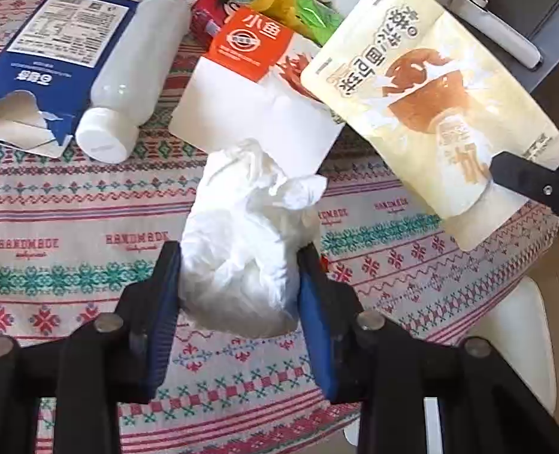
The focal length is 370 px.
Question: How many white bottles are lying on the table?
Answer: There is one white bottle.

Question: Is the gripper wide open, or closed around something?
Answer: The gripper is closed around something, with an object held between its fingers.

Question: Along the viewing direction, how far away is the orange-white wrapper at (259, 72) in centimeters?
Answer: 25.8 cm

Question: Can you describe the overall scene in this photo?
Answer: A black gripper with blue inner pads holds a crumpled white tissue over a patterned cloth with red and green bands. Behind it are a white bottle, a torn blue carton and several pieces of colourful food packaging. A cream-coloured package with a picture of food on it is at the upper right, next to a black gripper-like tip.

